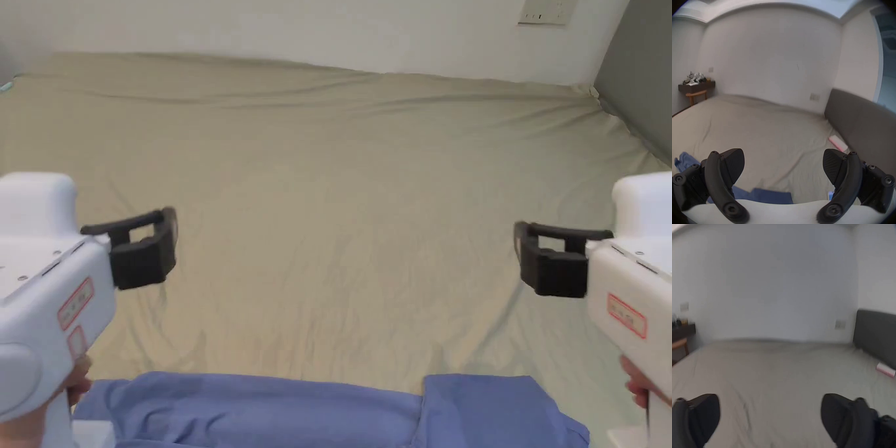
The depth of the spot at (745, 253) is 1094 millimeters.
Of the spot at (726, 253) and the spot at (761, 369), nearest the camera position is the spot at (761, 369).
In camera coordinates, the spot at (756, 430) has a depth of 316 millimeters.
